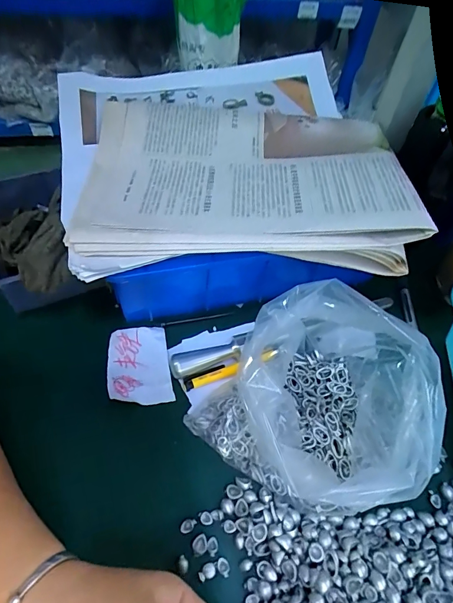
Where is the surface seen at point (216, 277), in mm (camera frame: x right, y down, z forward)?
(-9, -22, 339)

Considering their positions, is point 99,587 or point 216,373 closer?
point 99,587

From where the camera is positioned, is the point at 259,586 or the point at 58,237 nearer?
the point at 259,586

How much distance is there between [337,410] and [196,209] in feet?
0.651

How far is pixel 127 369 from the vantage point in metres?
0.340

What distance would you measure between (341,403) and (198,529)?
0.471ft

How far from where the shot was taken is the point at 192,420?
1.033 ft

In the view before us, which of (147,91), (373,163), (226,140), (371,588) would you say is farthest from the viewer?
(147,91)

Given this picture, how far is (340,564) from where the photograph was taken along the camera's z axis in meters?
0.257

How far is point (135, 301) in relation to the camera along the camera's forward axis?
359mm

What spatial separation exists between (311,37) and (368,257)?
1.604 metres

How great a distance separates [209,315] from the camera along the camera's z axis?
1.250 feet

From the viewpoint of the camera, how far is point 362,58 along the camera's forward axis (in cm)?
147.7

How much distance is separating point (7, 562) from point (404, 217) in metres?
0.333

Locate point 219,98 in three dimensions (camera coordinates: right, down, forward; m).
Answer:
(-0.007, -0.216, 0.407)

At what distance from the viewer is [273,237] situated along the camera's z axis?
0.966 ft

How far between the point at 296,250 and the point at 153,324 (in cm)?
15.7

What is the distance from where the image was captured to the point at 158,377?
33.9 centimetres

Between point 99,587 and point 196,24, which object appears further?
point 196,24

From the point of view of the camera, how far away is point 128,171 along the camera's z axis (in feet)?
1.148

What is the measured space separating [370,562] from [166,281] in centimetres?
25.7

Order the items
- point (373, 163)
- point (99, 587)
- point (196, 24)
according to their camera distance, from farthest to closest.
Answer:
1. point (196, 24)
2. point (373, 163)
3. point (99, 587)

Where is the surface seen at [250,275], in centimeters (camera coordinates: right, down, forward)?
(2.3, -2.4, 35.3)
